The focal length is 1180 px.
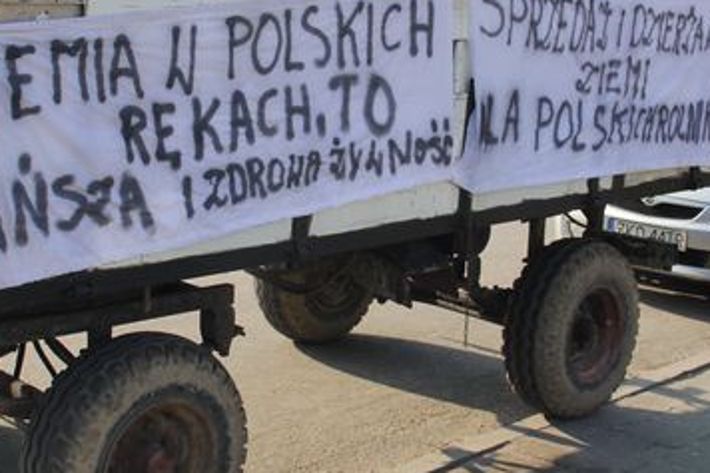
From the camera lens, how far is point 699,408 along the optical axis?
6086 mm

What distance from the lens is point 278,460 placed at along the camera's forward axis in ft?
17.5

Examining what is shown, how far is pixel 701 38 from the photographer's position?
6119mm

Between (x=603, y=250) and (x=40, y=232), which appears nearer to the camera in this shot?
(x=40, y=232)

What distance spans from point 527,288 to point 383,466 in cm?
112

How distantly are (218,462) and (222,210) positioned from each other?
92cm

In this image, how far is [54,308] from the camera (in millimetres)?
3896

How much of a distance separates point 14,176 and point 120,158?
384mm

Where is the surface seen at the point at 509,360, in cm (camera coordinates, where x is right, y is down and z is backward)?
(75, 60, -573)

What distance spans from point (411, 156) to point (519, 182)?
739 millimetres

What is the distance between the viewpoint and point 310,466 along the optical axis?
5285 millimetres

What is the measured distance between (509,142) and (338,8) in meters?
1.16

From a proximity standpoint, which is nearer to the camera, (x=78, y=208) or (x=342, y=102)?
(x=78, y=208)

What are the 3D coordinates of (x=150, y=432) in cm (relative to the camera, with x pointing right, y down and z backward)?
(-71, 68, -411)

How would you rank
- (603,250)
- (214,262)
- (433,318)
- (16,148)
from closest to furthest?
(16,148), (214,262), (603,250), (433,318)

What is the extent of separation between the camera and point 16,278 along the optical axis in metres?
3.39

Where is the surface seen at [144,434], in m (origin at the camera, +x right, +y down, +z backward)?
(-0.73, 0.68, -4.09)

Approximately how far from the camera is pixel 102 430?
12.5 ft

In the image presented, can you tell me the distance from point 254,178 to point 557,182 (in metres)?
1.87

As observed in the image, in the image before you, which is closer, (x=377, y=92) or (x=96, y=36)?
(x=96, y=36)

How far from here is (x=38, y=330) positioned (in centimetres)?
382

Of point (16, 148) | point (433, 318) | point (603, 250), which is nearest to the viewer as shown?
point (16, 148)

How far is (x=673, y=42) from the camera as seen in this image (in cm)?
593
